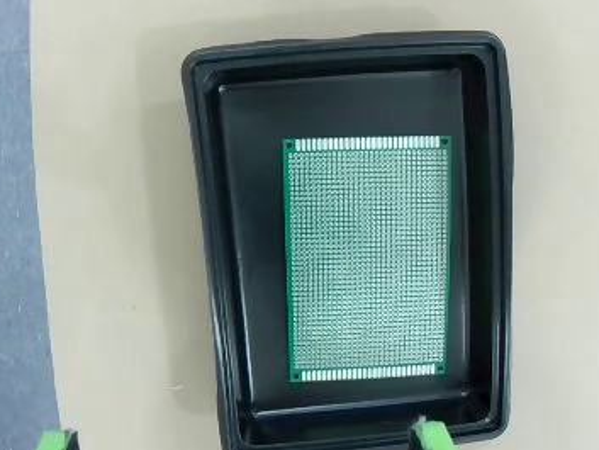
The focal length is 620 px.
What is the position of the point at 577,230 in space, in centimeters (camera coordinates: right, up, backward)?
(14.4, -0.1, -29.4)

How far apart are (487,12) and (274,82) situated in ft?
0.358

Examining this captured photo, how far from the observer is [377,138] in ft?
0.912

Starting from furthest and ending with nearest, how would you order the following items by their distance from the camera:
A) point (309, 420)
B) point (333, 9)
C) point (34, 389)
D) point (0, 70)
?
point (34, 389)
point (0, 70)
point (309, 420)
point (333, 9)

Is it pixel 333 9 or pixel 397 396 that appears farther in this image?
pixel 397 396

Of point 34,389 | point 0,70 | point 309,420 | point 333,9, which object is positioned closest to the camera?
point 333,9

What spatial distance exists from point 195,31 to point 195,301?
0.419 ft

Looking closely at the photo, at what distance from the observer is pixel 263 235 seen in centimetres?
28.3

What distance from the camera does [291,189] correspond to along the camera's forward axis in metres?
0.280

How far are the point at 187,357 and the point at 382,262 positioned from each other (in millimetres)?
106

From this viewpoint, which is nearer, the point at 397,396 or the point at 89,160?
the point at 89,160

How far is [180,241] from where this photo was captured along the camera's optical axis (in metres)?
0.284

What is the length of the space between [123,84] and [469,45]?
156 millimetres

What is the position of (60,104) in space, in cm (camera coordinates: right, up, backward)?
(-11.2, 5.8, -27.0)

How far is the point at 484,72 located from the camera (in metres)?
0.250

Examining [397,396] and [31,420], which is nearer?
[397,396]

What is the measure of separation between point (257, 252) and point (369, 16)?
122 mm

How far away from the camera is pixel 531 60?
0.279 metres

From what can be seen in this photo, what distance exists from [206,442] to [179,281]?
89mm

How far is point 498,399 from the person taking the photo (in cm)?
27.6

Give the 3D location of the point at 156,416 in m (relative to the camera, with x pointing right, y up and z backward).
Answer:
(-0.073, -0.099, -0.299)

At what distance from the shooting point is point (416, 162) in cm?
28.1

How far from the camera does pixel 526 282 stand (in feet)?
0.976
